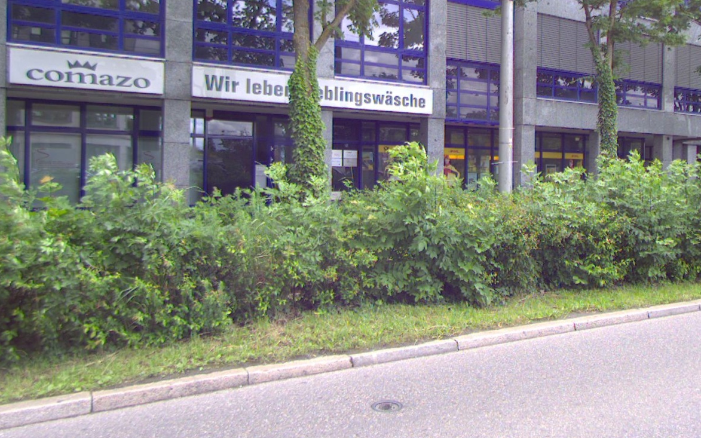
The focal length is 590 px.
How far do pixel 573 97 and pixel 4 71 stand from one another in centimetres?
1690

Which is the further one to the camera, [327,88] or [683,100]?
[683,100]

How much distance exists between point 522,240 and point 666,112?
19.6 meters

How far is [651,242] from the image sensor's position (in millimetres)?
7365

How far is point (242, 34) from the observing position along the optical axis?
49.2 feet

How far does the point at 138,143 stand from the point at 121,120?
750 mm

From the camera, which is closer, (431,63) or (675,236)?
(675,236)

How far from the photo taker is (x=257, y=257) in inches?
219

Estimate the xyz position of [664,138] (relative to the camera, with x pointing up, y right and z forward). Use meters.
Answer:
(3.07, 12.68, 22.60)

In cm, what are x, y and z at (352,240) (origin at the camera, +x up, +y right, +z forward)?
(-21, 3, 608)

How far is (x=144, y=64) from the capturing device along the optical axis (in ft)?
45.0

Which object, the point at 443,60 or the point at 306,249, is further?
the point at 443,60

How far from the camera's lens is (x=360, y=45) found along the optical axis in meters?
16.5

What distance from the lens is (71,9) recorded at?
43.5 ft

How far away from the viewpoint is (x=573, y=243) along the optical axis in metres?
7.19

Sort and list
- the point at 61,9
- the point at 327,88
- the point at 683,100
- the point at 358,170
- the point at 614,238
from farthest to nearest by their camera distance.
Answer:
the point at 683,100 → the point at 358,170 → the point at 327,88 → the point at 61,9 → the point at 614,238

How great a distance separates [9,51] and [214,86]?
417cm

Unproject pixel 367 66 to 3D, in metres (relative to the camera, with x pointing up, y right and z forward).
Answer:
(4.20, 0.51, 16.61)

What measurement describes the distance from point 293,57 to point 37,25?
237 inches

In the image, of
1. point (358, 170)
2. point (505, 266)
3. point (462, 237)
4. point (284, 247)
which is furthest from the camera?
point (358, 170)

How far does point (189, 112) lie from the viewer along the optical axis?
57.1 feet

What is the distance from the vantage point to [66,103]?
52.7 ft

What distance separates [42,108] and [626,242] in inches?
572
